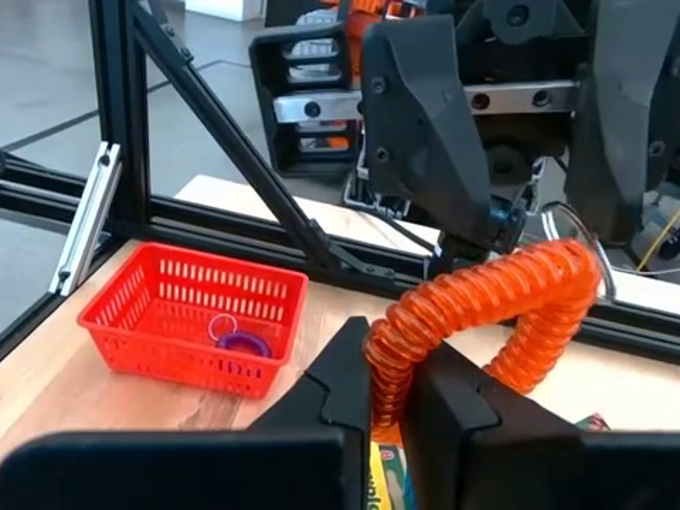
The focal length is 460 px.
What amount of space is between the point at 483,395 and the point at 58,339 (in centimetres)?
39.5

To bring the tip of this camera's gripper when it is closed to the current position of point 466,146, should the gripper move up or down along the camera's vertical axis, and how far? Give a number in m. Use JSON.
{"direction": "up", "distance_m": 0.050}

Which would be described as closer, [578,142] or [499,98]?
[578,142]

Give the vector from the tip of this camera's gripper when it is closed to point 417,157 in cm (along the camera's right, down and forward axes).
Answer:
(1.6, -5.1, 4.2)

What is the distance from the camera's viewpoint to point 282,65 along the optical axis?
0.181 meters

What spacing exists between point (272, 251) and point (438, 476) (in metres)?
0.450

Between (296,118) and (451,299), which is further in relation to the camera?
(296,118)

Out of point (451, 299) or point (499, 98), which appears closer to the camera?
point (451, 299)

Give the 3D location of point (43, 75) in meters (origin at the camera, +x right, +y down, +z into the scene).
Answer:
(-2.093, -1.264, 3.171)

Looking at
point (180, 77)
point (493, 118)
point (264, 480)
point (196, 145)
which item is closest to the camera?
point (264, 480)

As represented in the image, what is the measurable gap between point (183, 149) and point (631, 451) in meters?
2.744

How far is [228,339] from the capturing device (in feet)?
1.288

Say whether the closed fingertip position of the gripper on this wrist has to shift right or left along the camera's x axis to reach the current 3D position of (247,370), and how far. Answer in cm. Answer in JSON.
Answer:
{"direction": "left", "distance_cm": 7.7}

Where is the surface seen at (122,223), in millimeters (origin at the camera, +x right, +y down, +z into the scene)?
(-235, -35, 490)

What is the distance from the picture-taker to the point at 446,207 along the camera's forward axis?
135 mm

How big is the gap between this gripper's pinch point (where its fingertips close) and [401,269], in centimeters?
41.9

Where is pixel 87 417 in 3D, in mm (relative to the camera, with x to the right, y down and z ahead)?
(-179, 114, 318)

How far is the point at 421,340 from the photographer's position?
0.286 ft

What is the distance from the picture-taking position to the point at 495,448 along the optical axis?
0.166 feet

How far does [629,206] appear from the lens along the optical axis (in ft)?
0.393

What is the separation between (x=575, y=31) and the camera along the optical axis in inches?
6.17

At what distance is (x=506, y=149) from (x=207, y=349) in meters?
0.241

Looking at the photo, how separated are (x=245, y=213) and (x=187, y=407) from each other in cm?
29.0

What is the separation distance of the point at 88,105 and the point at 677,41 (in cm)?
335.3

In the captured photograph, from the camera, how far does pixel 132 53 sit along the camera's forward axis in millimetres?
400

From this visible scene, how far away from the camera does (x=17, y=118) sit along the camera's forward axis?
2.544 meters

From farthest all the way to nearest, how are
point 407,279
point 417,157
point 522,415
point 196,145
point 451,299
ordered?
point 196,145 > point 407,279 > point 417,157 > point 451,299 > point 522,415
